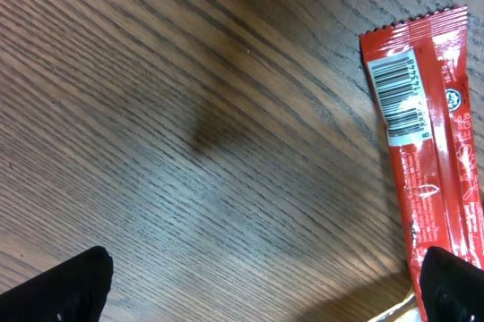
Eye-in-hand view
**Question:** Relative to my fingertips, how far to the side is the red stick packet located at <415, 53> (mm)?
**Answer:** 54 mm right

**Question:** is the white barcode located at <395, 75> more right than the gripper fingers
True or false?
**Answer:** true

**Question:** What forward advance puts the fingertips level with the white barcode located at <395, 75> (mm)?
**Answer:** approximately 36 mm

**Question:** What distance along the pointing axis separates the jaws from the red stick packet located at <415, 53> (mm)?
**Answer:** approximately 36 mm

**Question:** The white barcode located at <395, 75>: does the gripper go up or down in its camera picture to point straight at it?
**Answer:** up

**Question:** I'm the arm. In my wrist camera, how far is the red stick packet located at <415, 53> above or below where I'm pointing (mm)?
**Answer:** 62 mm up

